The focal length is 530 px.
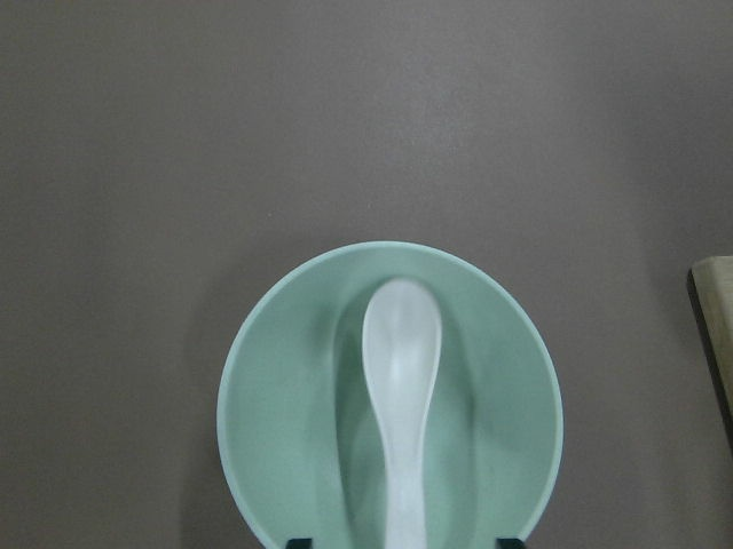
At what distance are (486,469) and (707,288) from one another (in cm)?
16.7

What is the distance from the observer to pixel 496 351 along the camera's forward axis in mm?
236

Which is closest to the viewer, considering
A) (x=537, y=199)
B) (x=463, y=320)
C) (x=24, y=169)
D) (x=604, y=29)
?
(x=463, y=320)

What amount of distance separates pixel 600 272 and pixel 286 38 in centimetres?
22.5

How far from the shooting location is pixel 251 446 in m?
0.211

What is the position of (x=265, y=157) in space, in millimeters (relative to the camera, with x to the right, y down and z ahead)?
(-55, -65, 288)

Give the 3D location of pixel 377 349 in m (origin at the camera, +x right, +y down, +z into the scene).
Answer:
(0.005, 0.032, 0.234)

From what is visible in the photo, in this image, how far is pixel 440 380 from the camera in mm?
255

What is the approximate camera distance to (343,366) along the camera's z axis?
0.254 metres

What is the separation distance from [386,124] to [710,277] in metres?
0.199

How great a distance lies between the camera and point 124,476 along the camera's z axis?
23.4 cm

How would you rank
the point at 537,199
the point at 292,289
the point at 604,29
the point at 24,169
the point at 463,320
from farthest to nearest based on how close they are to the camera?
1. the point at 604,29
2. the point at 537,199
3. the point at 24,169
4. the point at 463,320
5. the point at 292,289

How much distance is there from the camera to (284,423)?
234 millimetres

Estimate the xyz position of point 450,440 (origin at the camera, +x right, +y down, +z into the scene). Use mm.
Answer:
(39, 76, 249)

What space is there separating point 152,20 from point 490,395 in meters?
0.275

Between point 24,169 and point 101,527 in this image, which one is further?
point 24,169

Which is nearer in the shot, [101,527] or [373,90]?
[101,527]

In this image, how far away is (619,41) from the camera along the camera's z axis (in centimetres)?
34.9

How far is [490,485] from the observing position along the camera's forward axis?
0.229 m

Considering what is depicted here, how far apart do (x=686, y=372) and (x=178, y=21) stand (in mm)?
345

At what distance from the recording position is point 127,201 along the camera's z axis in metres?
0.270

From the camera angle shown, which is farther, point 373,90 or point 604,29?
point 604,29

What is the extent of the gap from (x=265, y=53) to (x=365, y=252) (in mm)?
158
